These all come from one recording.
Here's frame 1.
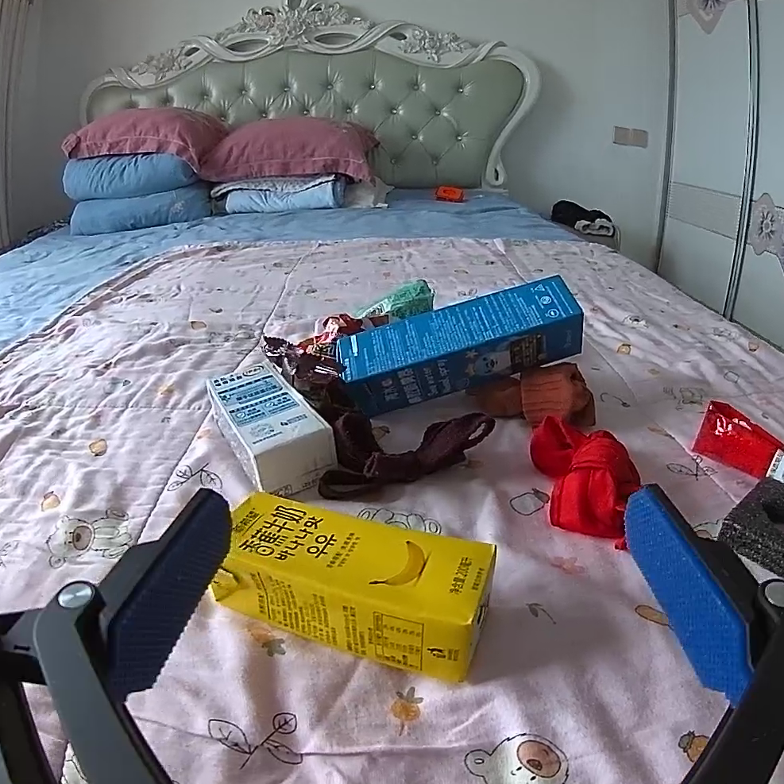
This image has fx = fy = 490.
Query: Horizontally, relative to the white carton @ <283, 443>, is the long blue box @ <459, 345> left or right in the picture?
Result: Right
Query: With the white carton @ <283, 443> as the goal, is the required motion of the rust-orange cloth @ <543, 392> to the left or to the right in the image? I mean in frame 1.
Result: Left
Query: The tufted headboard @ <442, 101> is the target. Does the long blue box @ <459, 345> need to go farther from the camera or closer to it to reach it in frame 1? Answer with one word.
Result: Farther
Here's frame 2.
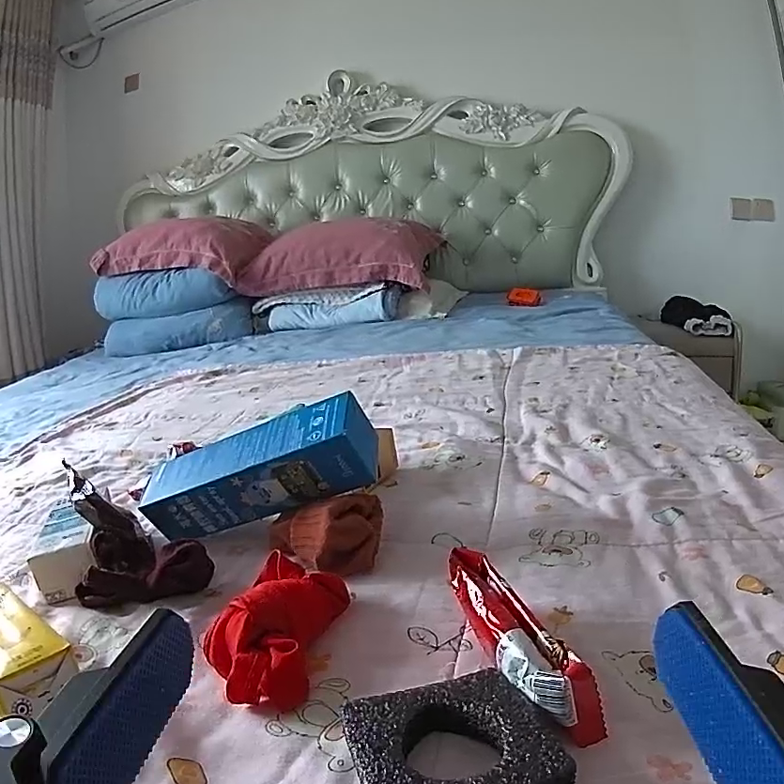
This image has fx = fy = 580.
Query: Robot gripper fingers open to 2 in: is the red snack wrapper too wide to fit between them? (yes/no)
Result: No
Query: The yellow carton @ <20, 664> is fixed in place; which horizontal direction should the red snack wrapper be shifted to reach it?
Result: Left
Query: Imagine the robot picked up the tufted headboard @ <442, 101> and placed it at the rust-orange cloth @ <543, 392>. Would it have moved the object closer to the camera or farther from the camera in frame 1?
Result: Closer
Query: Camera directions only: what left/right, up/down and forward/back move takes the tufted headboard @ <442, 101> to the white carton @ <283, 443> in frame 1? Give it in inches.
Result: 5.4 in to the left / 45.1 in down / 64.9 in back
